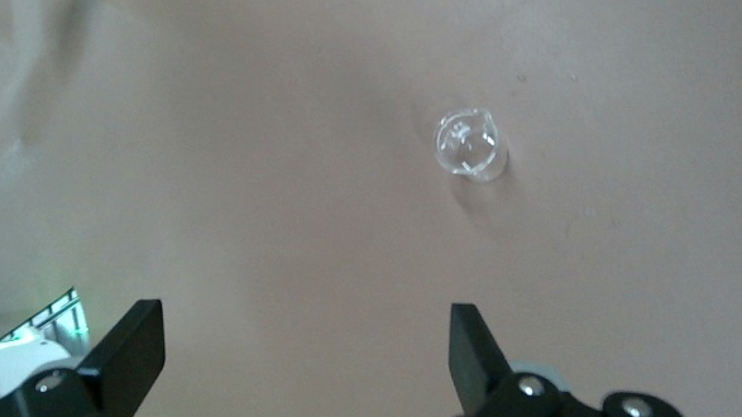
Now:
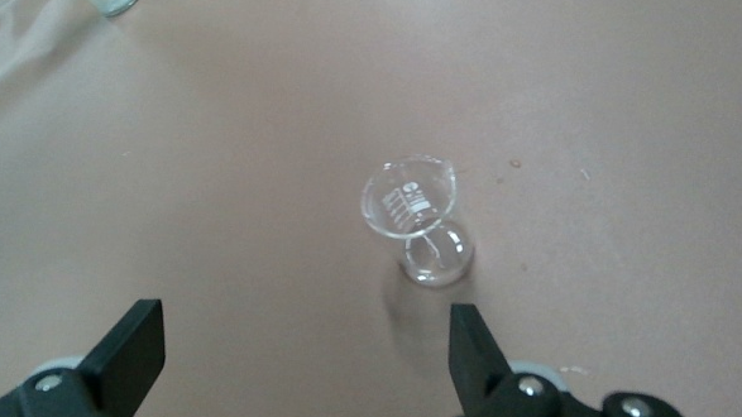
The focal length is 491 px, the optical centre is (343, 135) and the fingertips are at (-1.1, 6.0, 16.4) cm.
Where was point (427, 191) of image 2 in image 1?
[464, 118]
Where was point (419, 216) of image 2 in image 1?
[465, 141]
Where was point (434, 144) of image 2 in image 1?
[451, 76]
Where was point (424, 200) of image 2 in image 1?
[466, 126]
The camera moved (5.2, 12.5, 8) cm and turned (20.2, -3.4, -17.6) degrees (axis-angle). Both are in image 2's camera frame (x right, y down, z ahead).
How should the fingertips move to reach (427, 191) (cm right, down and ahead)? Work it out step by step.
Same point in image 1: (464, 118)
Lens distortion: small
Without the rotation = (464, 118) rotated by (-20.2, 3.4, 17.6) degrees = (476, 342)
Disparity in y = 342 − 191 = 151 px
Pixels from centre = 342 − 135 = 207 px
Depth = (focal length × move down − pixels from centre × move ahead) ÷ disparity = (491 × 12.5 − 207 × 8) ÷ 151 = (6137.5 − 1656) ÷ 151 = 4481.5 ÷ 151 = 29.7 cm
Right of the camera = (x − centre x) × depth ÷ focal length = (427 − 343) × 29.7 ÷ 491 = 5.1 cm
Down from the camera = (y − centre y) × depth ÷ focal length = (191 − 135) × 29.7 ÷ 491 = 3.4 cm
From the fingertips = (right, down, depth) − fingertips = (5.1, 3.4, 29.7) − (-1.1, 6.0, 16.4) = (6.2, -2.6, 13.3) cm
Between the fingers? no
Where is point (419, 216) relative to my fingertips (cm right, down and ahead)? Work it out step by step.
Same point in image 1: (465, 141)
Lens distortion: small
Without the rotation = (465, 141) rotated by (-20.2, 3.4, 17.6) degrees = (471, 368)
Disparity in y = 368 − 216 = 152 px
Pixels from centre = 368 − 135 = 233 px
Depth = (focal length × move down − pixels from centre × move ahead) ÷ disparity = (491 × 12.5 − 233 × 8) ÷ 152 = (6137.5 − 1864) ÷ 152 = 4273.5 ÷ 152 = 28.1 cm
Right of the camera = (x − centre x) × depth ÷ focal length = (419 − 343) × 28.1 ÷ 491 = 4.3 cm
Down from the camera = (y − centre y) × depth ÷ focal length = (216 − 135) × 28.1 ÷ 491 = 4.6 cm
From the fingertips = (right, down, depth) − fingertips = (4.3, 4.6, 28.1) − (-1.1, 6.0, 16.4) = (5.4, -1.4, 11.7) cm
Between the fingers? no
